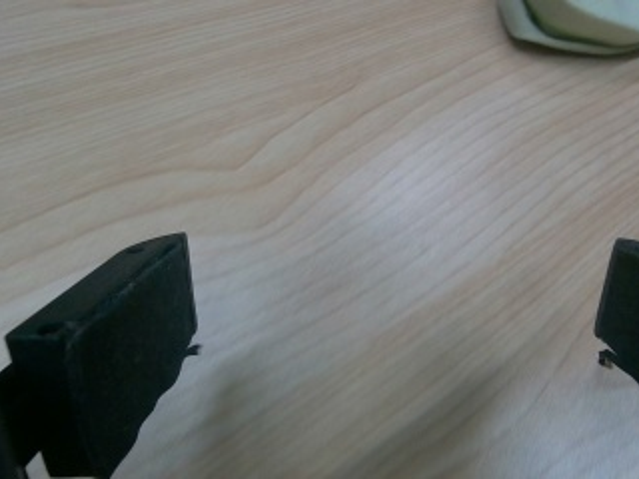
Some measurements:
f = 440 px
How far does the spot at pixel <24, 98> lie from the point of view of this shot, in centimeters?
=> ~17cm
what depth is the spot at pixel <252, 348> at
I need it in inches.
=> ~5in
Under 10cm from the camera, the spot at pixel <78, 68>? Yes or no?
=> no
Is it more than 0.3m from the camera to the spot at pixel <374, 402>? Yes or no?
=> no
